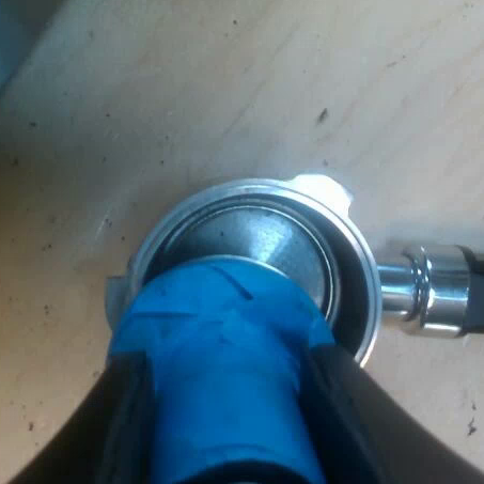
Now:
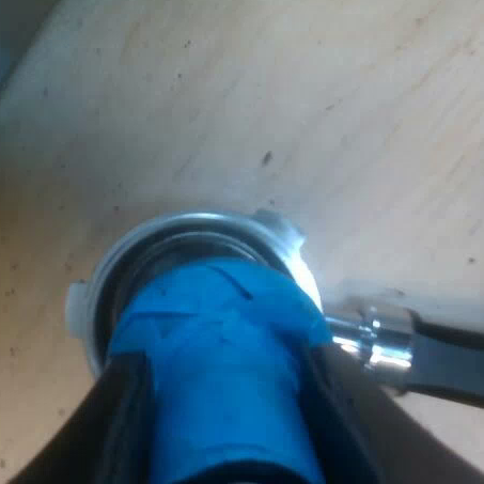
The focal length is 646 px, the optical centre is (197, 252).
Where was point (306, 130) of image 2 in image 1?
[365, 88]
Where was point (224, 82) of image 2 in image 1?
[281, 32]
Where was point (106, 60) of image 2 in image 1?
[156, 2]
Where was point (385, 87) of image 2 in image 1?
[450, 45]
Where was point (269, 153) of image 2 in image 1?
[325, 110]
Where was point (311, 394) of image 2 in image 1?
on the gripper
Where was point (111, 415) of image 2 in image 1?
on the gripper
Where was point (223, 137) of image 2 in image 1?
[277, 91]
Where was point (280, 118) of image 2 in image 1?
[338, 73]
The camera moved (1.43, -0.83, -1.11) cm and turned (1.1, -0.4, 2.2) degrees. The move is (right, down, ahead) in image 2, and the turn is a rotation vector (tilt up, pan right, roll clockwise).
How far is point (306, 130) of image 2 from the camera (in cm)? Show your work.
Same point in image 1: (365, 88)
Lens distortion: small
Without the rotation = (365, 88) rotated by (-1.1, 0.4, -2.2) degrees = (363, 94)
Shift in x = 363 − 306 = 57 px
Pixels from centre = 363 − 197 = 166 px
Depth = (focal length × move right − pixels from centre × move ahead) ÷ shift = (646 × 1.43 − 166 × (-1.11)) ÷ 57 = (923.78 − (-184.26)) ÷ 57 = 1108.04 ÷ 57 = 19.4 cm
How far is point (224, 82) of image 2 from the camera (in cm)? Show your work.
Same point in image 1: (281, 32)
Lens distortion: small
Without the rotation = (281, 32) rotated by (-1.1, 0.4, -2.2) degrees = (277, 42)
Shift in x = 277 − 224 = 53 px
Pixels from centre = 277 − 197 = 80 px
Depth = (focal length × move right − pixels from centre × move ahead) ÷ shift = (646 × 1.43 − 80 × (-1.11)) ÷ 53 = (923.78 − (-88.8)) ÷ 53 = 1012.58 ÷ 53 = 19.1 cm
